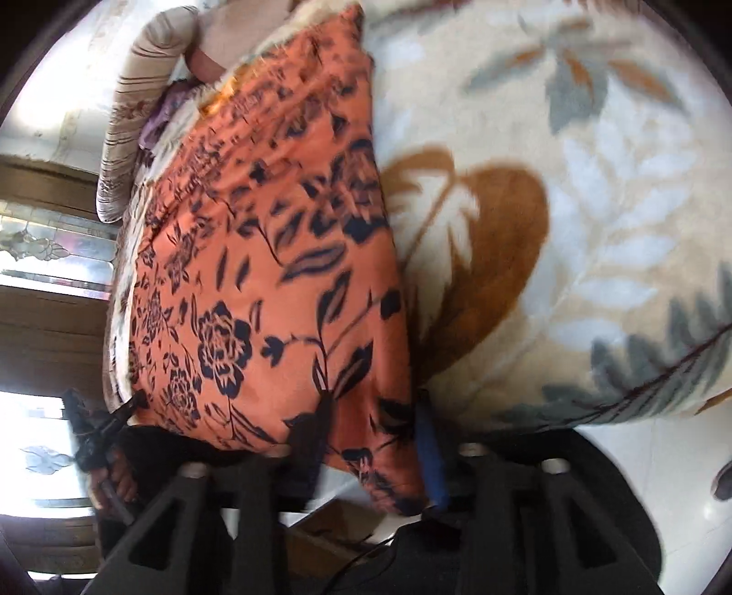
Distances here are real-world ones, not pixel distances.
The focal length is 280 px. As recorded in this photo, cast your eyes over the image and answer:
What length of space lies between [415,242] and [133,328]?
18.88 inches

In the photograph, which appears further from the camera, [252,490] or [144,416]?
[144,416]

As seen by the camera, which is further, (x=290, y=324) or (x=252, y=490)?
(x=290, y=324)

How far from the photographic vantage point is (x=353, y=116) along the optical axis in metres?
0.14

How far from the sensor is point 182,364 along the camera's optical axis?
8.97 inches

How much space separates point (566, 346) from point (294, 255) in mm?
142

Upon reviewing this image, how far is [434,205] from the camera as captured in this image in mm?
120

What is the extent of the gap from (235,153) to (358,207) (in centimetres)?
21.4

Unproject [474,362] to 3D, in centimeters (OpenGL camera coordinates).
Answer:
(4.2, -1.7, -10.7)

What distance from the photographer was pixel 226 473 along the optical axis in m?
0.07

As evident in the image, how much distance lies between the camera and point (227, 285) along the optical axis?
0.19m

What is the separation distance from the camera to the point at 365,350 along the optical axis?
0.13 metres

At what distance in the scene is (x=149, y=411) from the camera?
0.32 metres

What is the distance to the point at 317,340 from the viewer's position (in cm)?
14.2

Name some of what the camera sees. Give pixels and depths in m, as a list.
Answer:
- bed (594,183): 0.081 m

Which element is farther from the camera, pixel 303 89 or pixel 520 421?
pixel 303 89

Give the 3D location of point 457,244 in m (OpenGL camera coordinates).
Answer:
(0.037, 0.033, -0.114)

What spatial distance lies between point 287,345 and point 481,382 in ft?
0.34
